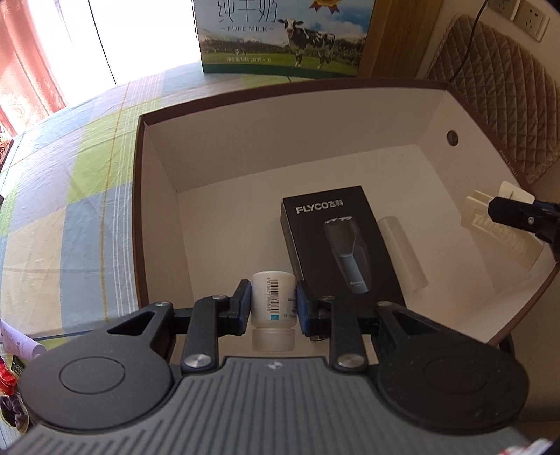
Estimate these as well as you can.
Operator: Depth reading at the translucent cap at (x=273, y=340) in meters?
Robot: 0.128
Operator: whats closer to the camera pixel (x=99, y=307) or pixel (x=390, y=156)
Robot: pixel (x=99, y=307)
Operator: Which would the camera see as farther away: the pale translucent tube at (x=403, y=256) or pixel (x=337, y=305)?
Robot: pale translucent tube at (x=403, y=256)
